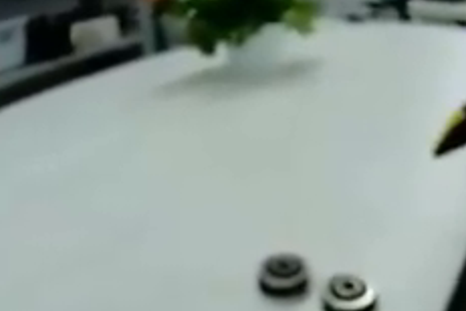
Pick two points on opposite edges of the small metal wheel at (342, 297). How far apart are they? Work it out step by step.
Actual size ≈ 4.0 cm
Edges: (323, 297), (376, 297)
Size in pixels = 376 - 323 = 53 px
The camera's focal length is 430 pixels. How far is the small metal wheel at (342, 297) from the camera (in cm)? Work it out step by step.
Depth = focal length × actual size / size in pixels = 430 × 4.0 / 53 = 32.5 cm
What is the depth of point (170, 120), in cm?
77.0
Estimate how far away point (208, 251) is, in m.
0.406
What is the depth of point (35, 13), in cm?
247.1
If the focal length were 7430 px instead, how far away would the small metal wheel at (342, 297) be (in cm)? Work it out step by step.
Depth = focal length × actual size / size in pixels = 7430 × 4.0 / 53 = 560.8 cm
